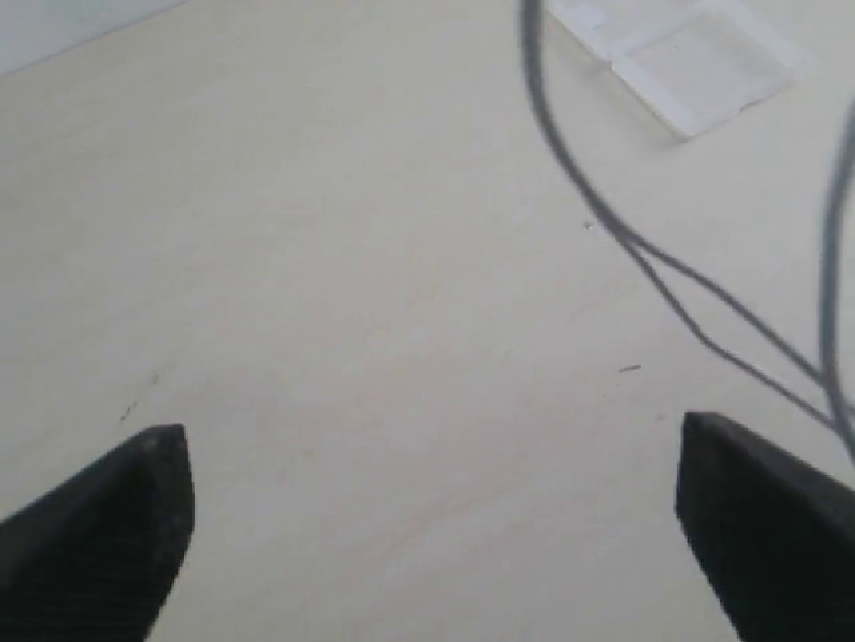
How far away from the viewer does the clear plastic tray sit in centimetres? 49.8 centimetres
